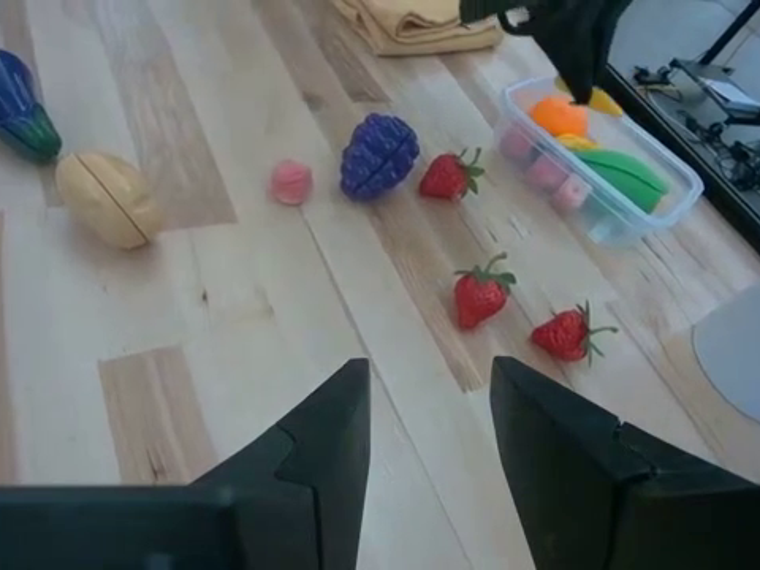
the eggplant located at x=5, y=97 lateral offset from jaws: 21.9 centimetres left
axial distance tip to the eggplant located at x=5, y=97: 20.4 centimetres
